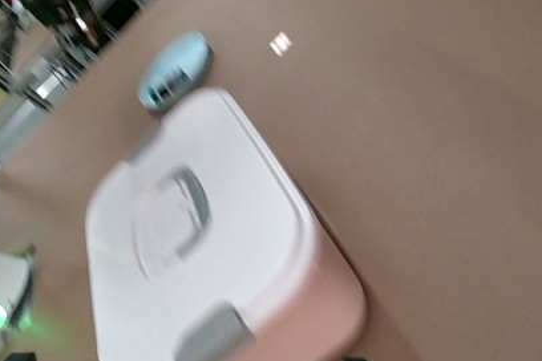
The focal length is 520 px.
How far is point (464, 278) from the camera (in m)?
0.444
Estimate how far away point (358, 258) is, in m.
0.528
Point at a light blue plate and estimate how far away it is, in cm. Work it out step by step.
Position in the image: (178, 69)
Edges: (140, 102), (208, 44)
Apparent size = √((208 - 140)² + (102 - 44)²) = 89 px
Physical size ≈ 18.3 cm
Distance = focal length · physical size / apparent size = 520 · 18.3 / 89 = 106.9 cm
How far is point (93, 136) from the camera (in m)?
1.170
